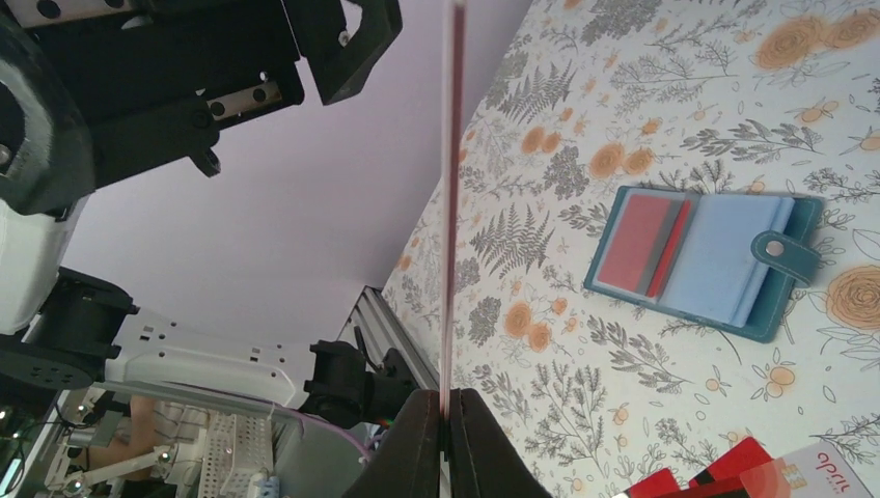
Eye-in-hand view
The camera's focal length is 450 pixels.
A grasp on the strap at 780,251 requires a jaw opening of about 0.022 metres.
